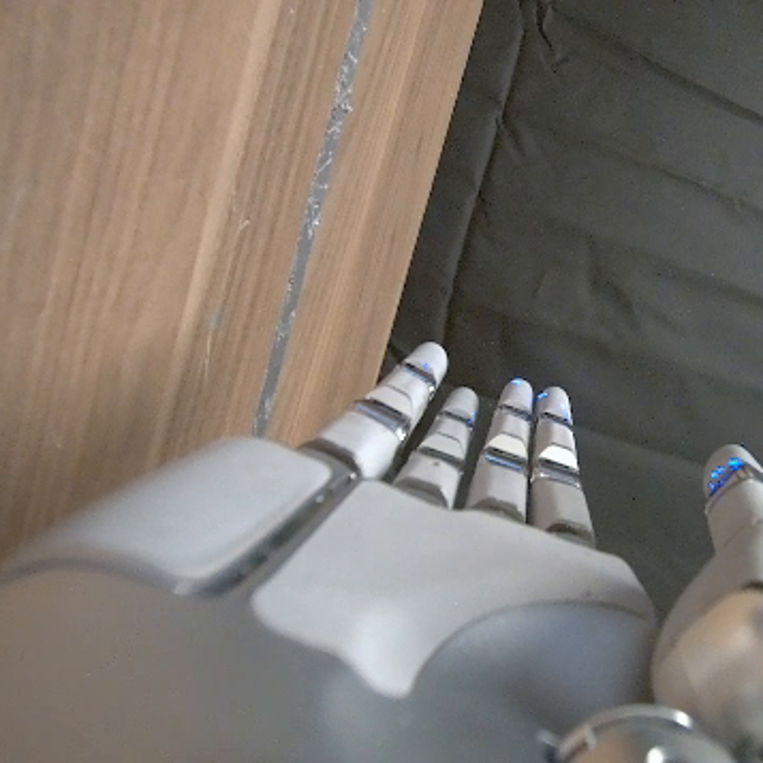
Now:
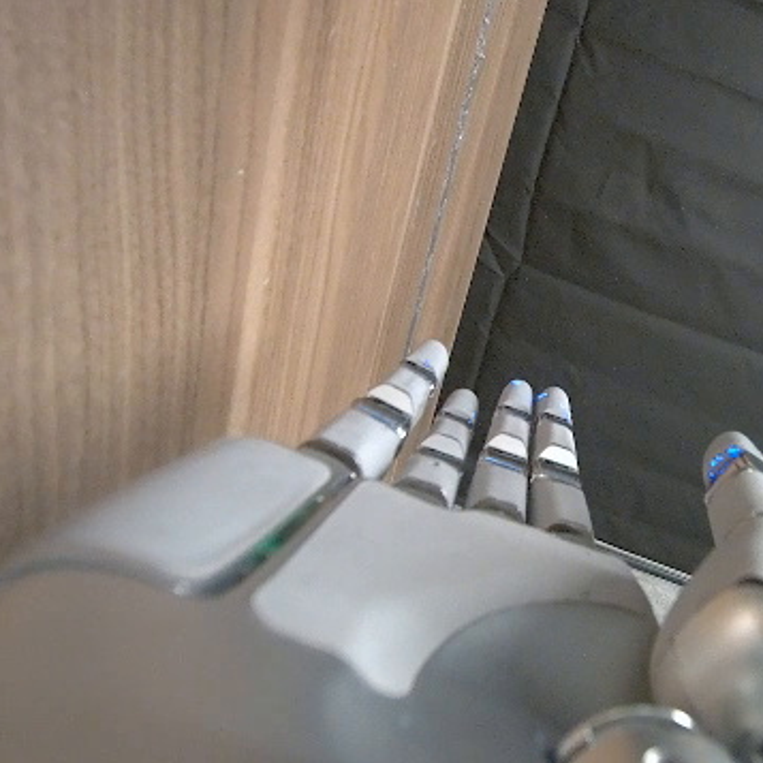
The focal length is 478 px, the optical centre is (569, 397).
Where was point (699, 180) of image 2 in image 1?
[652, 278]
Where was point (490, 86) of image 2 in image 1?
[374, 158]
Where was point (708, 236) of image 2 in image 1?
[667, 341]
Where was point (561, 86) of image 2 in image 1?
[481, 172]
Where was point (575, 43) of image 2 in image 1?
[498, 125]
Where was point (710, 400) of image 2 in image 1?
[684, 537]
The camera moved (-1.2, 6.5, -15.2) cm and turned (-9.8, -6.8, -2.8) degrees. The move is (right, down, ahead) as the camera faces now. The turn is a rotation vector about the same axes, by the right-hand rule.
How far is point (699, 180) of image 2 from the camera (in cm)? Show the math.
In image 1: (652, 278)
Lens distortion: small, but non-square pixels can throw off triangulation
Depth ≈ 66.8 cm
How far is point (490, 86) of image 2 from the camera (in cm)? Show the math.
In image 1: (374, 158)
Lens distortion: small, but non-square pixels can throw off triangulation
Depth ≈ 47.3 cm
